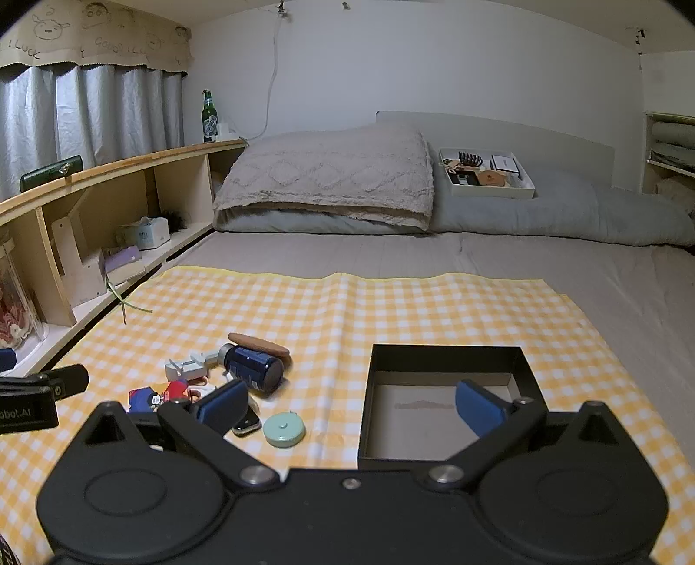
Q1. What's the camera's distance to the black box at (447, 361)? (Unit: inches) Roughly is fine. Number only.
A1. 16

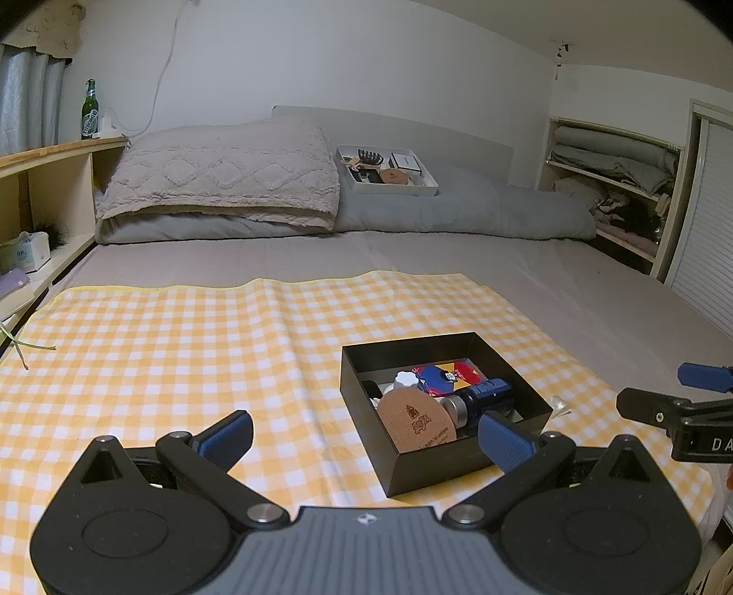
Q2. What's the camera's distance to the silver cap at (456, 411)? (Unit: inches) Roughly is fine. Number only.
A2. 14

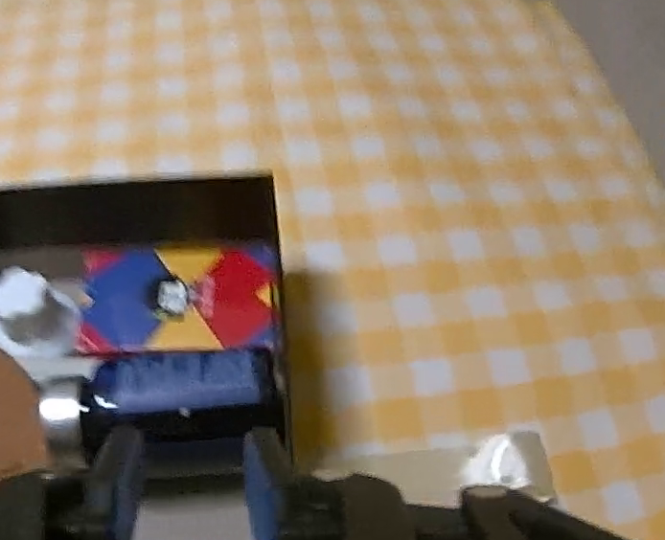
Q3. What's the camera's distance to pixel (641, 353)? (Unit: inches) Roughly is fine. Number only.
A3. 14

